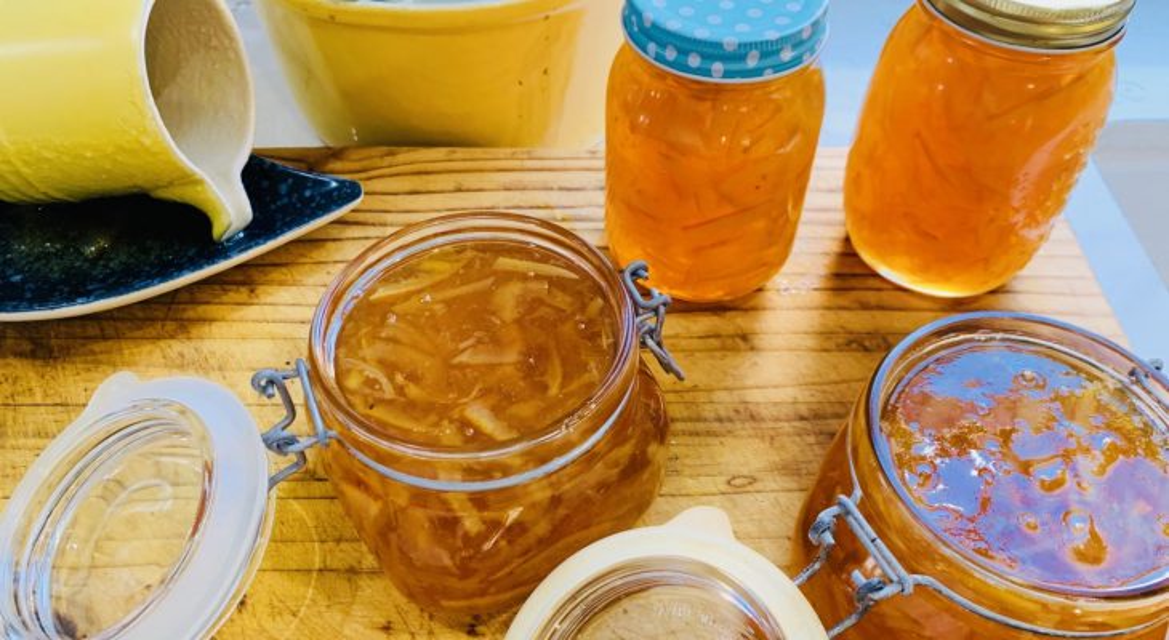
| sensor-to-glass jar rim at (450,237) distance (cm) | 45.4 |
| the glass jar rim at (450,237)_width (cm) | 9.8 |
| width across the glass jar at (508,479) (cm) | 11.2 |
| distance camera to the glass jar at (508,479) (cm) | 39.1 |
